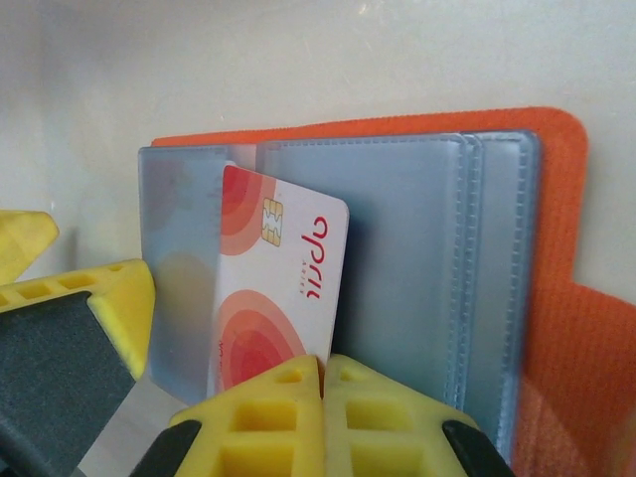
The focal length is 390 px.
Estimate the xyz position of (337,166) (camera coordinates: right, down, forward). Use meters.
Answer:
(0.005, -0.017, 0.091)

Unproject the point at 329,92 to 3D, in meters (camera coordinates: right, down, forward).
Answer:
(0.004, -0.038, 0.103)

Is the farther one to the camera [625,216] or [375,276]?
[375,276]

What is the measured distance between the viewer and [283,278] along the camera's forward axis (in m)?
0.10

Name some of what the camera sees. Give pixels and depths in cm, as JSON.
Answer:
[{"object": "open orange card holder", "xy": [556, 299], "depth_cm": 7.1}]

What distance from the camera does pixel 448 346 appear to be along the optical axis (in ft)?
0.26

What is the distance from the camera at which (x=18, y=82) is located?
0.26m

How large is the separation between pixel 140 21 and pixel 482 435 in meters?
0.18

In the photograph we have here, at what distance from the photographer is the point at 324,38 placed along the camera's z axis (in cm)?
10.2

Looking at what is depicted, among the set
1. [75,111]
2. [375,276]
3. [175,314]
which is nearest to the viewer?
[375,276]

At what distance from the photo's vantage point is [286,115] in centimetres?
11.3

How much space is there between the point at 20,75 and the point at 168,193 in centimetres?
20.9

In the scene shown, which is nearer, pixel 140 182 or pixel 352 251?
pixel 352 251

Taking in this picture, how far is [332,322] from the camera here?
88mm

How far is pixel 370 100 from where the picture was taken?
0.313ft

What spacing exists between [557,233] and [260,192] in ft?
0.22

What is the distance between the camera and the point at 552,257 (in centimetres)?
7.0

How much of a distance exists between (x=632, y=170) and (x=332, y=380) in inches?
2.59
